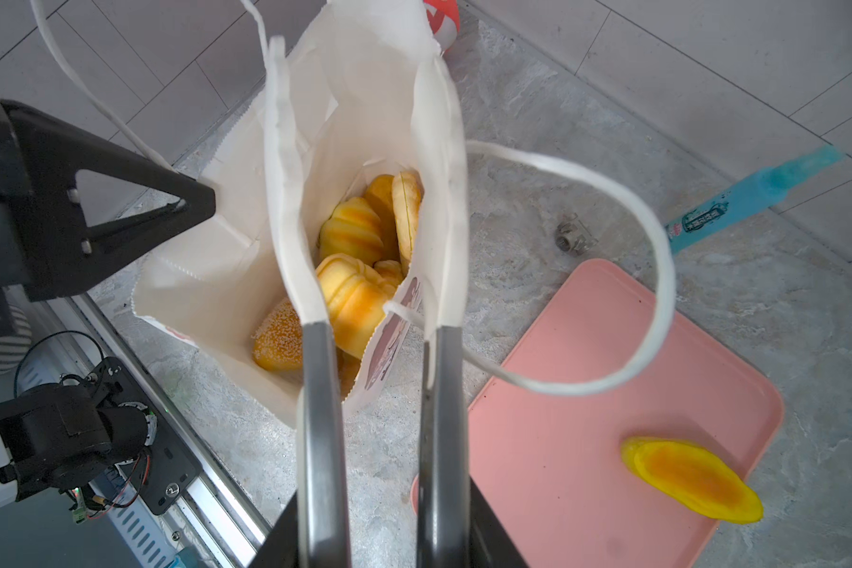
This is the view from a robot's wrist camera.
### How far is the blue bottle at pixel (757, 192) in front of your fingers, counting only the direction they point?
approximately 24.4 cm

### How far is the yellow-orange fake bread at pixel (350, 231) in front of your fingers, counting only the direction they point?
approximately 24.4 cm

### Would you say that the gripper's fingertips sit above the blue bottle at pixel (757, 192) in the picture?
no

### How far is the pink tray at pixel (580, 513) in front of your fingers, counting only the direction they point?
approximately 16.1 cm

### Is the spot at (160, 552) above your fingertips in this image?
no

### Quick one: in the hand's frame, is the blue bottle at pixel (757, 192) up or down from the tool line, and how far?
4.4 cm up

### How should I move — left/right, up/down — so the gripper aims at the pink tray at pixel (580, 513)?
22.5 cm to the right, 27.1 cm down

